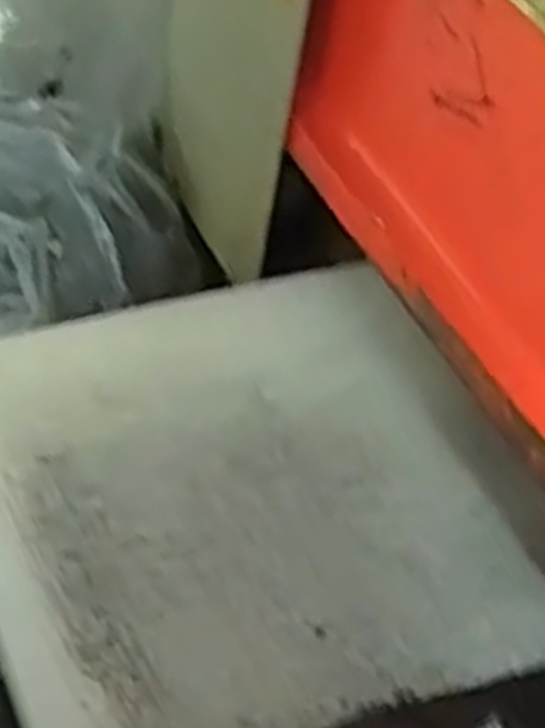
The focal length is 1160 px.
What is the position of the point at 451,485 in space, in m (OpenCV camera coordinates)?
(0.092, 0.064, 0.618)

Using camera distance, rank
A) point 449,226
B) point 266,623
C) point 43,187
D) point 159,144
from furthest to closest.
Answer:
point 159,144, point 43,187, point 449,226, point 266,623

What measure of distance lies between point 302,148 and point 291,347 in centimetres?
13.3

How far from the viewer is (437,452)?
63.5 cm

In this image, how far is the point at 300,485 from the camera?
601 mm

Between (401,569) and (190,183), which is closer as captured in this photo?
(401,569)

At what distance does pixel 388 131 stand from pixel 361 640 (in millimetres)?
273

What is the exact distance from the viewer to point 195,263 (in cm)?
90.0

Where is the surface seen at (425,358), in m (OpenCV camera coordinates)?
(0.086, -0.002, 0.677)

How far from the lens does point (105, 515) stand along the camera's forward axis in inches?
22.36

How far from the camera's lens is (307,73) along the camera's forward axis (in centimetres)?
72.9

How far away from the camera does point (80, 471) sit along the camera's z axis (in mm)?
584

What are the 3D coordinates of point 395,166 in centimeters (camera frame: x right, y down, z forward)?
(6.4, -10.4, 64.2)

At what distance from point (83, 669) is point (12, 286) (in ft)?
1.132

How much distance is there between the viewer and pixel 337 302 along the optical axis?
69.7 cm

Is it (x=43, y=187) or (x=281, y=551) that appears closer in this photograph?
(x=281, y=551)

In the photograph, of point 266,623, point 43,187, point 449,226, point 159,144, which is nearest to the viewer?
point 266,623

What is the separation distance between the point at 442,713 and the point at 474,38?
0.320m

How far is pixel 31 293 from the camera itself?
78.5 centimetres

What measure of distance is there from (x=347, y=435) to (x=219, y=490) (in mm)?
85

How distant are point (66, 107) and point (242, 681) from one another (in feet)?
1.534

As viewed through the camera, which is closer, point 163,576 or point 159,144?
point 163,576

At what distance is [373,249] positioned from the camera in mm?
660
